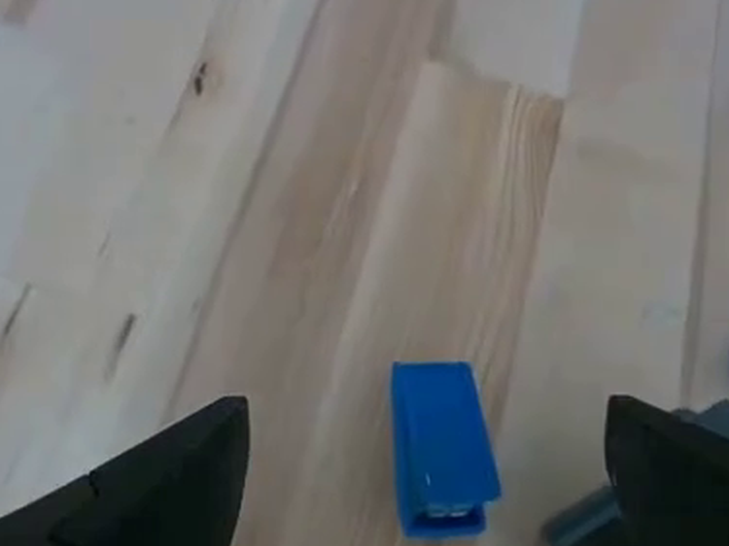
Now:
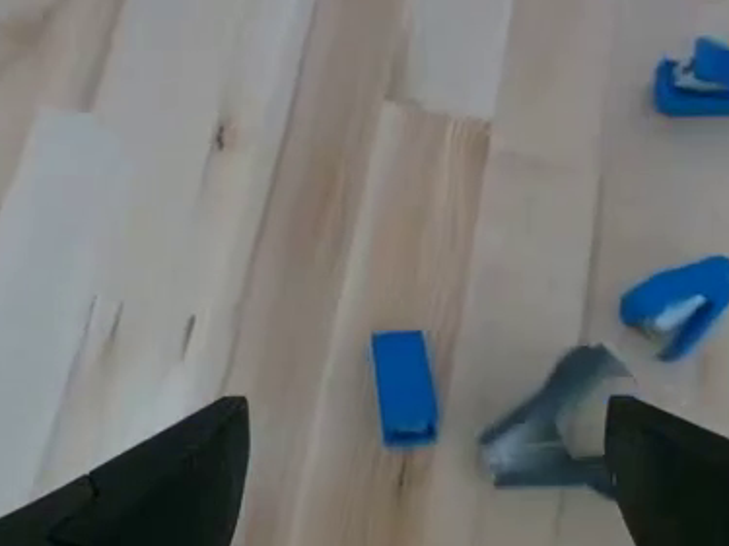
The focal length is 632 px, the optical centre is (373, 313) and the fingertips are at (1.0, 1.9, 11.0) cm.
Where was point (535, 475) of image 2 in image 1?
out of view
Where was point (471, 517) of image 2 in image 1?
out of view
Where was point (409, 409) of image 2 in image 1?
[452, 480]
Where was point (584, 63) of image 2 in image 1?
[681, 44]
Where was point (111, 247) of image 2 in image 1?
[24, 207]
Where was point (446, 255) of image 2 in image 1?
[499, 265]
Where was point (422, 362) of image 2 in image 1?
[470, 407]
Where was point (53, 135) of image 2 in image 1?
out of view
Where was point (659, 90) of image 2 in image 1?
out of view
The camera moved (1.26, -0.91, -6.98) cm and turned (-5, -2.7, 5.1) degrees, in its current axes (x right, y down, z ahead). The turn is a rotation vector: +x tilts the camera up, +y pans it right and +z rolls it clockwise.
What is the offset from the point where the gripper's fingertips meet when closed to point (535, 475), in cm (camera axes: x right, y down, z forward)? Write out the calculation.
Match in image 1: out of view, so can't triangulate
Estimated depth ≈ 20.2 cm
Right of the camera = (x - centre x) * depth / focal length = (535 - 373) * 20.2 / 632 = 5.2 cm
Down from the camera = (y - centre y) * depth / focal length = (475 - 313) * 20.2 / 632 = 5.2 cm
Offset = (right, down, depth) - fingertips = (5.2, 5.2, 20.2) - (1.0, 1.9, 11.0) = (4.2, 3.3, 9.2) cm
Between the fingers? no
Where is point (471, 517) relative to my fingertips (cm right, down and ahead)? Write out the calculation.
Match in image 1: out of view, so can't triangulate
Estimated depth ≈ 21.2 cm
Right of the camera = (x - centre x) * depth / focal length = (471 - 373) * 21.2 / 632 = 3.3 cm
Down from the camera = (y - centre y) * depth / focal length = (517 - 313) * 21.2 / 632 = 6.8 cm
Offset = (right, down, depth) - fingertips = (3.3, 6.8, 21.2) - (1.0, 1.9, 11.0) = (2.3, 4.9, 10.2) cm
Between the fingers? no
